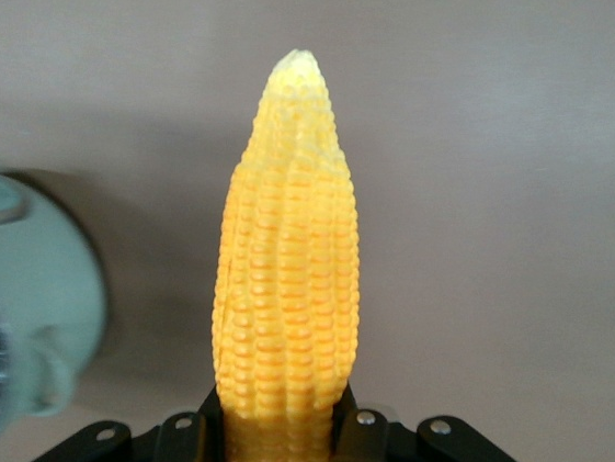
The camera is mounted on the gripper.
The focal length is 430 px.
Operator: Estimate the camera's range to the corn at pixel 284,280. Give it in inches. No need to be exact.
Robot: 4 inches
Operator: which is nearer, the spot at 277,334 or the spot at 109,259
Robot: the spot at 277,334
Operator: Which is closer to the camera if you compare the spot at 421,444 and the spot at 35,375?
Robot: the spot at 421,444
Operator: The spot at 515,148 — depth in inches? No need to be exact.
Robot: 14 inches
